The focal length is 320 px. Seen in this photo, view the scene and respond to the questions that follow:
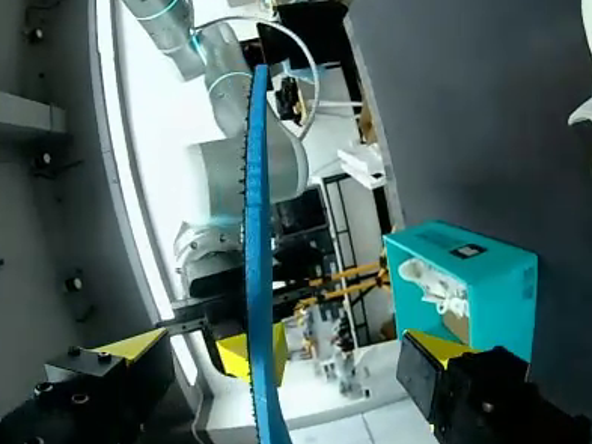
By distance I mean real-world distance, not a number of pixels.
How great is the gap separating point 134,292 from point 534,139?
3342 millimetres

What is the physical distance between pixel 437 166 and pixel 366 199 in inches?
105.16

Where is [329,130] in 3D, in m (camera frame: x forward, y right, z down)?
(3.104, 0.336, -0.923)

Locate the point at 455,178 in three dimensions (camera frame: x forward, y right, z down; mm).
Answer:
(581, 322, -86)

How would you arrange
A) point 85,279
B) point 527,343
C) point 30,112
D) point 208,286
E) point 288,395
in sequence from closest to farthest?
point 208,286
point 527,343
point 30,112
point 85,279
point 288,395

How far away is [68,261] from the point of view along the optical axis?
2595 millimetres

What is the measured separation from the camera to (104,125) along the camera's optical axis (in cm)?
255.3

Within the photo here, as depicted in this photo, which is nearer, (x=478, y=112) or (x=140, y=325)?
(x=478, y=112)

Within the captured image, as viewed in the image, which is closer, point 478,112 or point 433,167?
point 478,112

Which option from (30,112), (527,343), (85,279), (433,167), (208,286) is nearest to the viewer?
(208,286)

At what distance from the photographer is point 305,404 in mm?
3137

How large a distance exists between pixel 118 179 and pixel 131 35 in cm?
171.6

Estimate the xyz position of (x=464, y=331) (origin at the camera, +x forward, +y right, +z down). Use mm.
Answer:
(643, 397, 260)

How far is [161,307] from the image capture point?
288.1cm

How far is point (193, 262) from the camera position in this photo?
30.1 centimetres

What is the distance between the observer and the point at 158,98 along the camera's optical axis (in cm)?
293.8

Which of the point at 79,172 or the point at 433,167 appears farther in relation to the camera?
the point at 79,172

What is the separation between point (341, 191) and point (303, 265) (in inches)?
42.85

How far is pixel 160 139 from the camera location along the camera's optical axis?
9.893 feet

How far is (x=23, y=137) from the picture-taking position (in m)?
1.961

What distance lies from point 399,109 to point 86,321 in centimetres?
331.3

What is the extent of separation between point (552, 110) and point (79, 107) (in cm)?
356.1

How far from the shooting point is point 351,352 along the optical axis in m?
3.004
